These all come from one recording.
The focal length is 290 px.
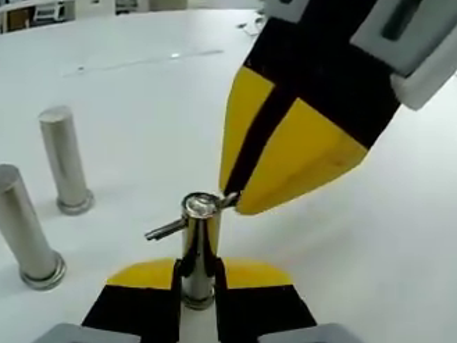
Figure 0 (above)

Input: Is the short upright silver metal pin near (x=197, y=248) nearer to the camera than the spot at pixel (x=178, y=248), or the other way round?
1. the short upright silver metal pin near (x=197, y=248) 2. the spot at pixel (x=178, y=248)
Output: 1.
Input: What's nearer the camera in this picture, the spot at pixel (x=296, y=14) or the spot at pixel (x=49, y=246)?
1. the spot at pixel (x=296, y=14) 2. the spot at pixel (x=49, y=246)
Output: 1.
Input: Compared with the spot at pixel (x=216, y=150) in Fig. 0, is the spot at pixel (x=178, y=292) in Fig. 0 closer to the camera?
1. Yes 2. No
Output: 1.
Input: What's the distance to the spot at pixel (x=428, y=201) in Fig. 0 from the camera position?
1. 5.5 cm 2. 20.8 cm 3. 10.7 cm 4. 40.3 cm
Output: 2.
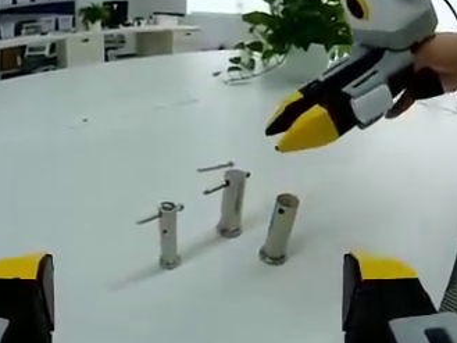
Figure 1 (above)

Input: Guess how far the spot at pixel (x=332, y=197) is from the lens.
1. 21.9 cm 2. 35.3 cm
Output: 2.
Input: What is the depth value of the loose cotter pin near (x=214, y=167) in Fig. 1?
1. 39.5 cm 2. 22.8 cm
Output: 1.
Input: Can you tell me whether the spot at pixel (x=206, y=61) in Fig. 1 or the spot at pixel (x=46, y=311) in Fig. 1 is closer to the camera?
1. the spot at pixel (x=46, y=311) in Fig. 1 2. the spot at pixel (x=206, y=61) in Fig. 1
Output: 1.
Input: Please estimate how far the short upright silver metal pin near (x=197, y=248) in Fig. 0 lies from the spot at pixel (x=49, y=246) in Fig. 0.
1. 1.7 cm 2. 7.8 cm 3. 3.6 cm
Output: 2.
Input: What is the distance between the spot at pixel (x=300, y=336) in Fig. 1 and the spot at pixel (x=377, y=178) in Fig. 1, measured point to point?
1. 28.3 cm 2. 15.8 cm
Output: 1.
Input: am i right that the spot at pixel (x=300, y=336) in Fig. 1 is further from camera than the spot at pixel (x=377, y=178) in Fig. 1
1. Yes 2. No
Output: 2.
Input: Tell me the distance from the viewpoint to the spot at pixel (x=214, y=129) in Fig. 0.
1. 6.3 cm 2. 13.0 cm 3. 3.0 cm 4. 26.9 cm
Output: 4.
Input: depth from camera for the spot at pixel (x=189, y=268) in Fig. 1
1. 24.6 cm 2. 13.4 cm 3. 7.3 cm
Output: 1.
